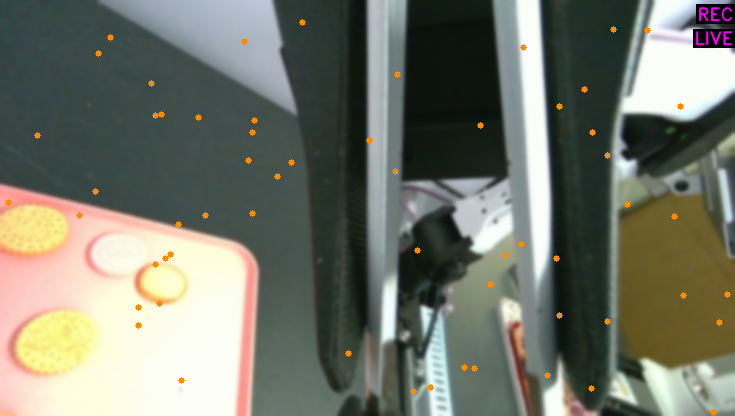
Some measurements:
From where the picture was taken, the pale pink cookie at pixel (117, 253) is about 0.344 metres away.
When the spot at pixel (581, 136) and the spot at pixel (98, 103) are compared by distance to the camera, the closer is the spot at pixel (581, 136).
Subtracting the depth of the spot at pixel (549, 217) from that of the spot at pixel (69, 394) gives 0.214 metres.
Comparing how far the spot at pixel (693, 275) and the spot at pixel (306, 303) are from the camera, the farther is the spot at pixel (693, 275).
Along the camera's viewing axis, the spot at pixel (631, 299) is 3.122 metres out.
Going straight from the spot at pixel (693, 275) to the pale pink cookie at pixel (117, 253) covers 3.728 metres.
